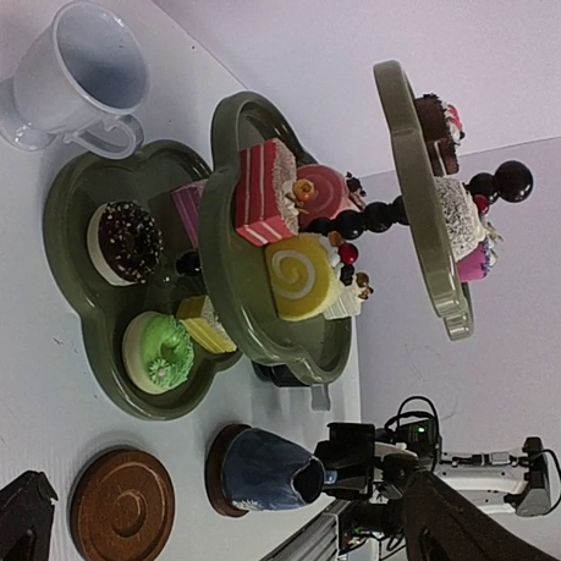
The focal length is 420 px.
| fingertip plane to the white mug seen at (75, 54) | 23.5 centimeters |
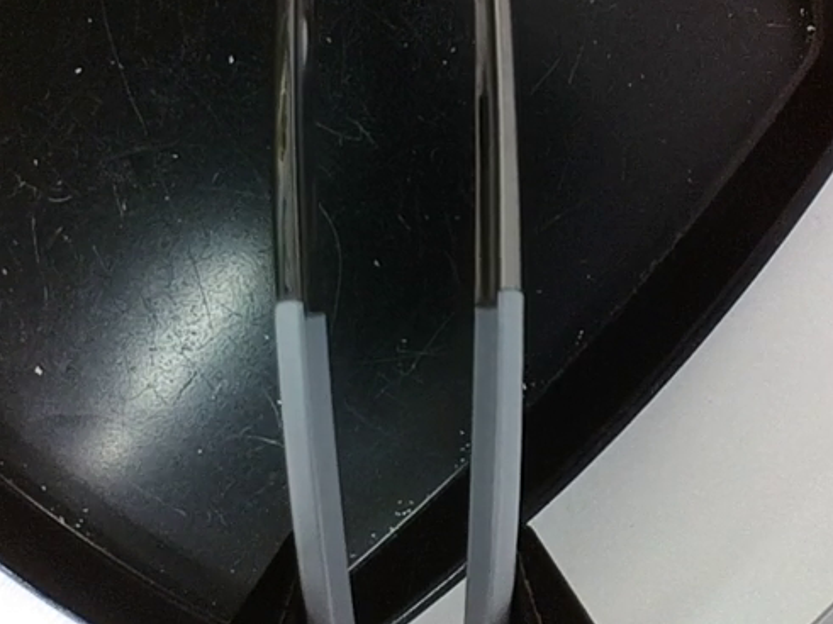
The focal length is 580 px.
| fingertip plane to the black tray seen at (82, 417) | 6.0 centimeters |
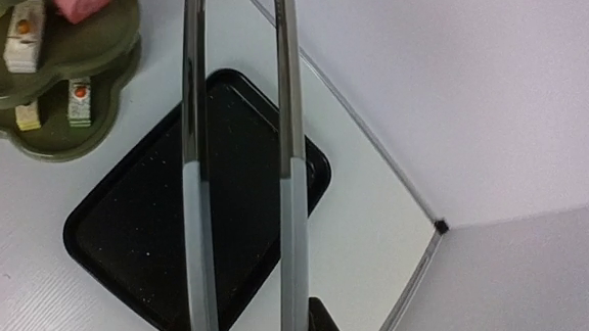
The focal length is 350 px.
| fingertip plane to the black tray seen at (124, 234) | 25.2 centimeters |
